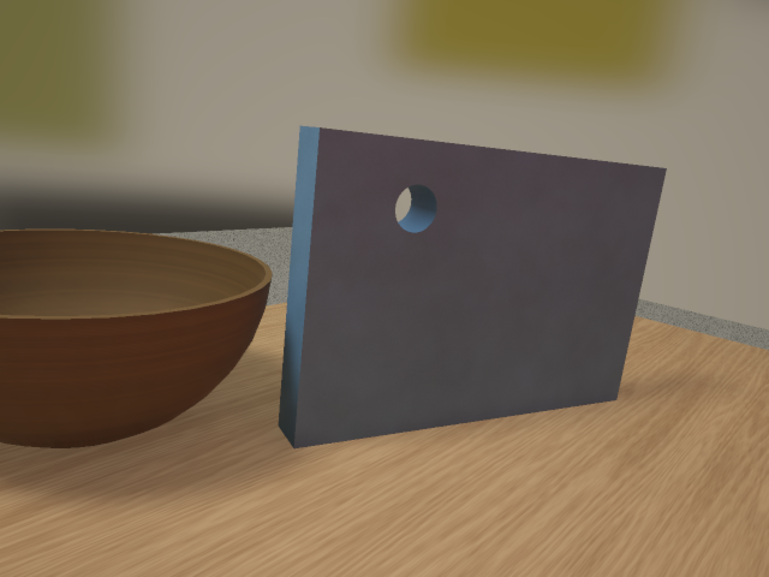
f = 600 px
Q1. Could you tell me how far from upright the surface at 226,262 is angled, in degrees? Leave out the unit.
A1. 7

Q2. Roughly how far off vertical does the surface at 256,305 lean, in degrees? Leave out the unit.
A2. 8

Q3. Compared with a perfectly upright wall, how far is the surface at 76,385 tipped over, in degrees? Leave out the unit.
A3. 17

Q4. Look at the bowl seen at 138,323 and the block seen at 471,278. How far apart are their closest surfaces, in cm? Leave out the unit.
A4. 0.8

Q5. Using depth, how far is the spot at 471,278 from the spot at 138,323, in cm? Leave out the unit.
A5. 15.2

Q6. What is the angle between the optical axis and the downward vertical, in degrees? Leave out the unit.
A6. 76

